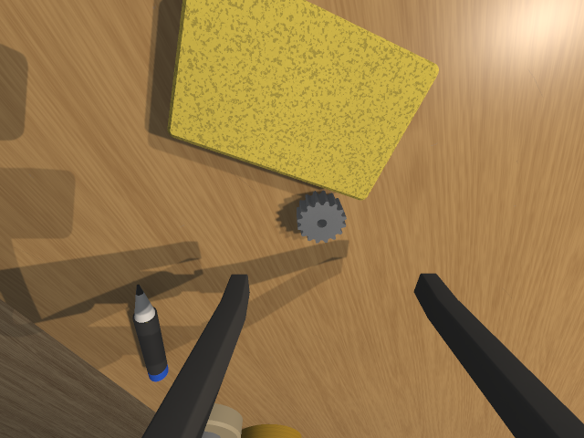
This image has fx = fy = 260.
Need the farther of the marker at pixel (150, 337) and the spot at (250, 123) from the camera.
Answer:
The marker at pixel (150, 337)
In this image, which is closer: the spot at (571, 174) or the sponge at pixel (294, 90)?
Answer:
The sponge at pixel (294, 90)
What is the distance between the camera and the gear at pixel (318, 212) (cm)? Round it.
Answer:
About 16 cm
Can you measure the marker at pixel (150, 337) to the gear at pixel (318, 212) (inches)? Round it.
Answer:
About 7 in
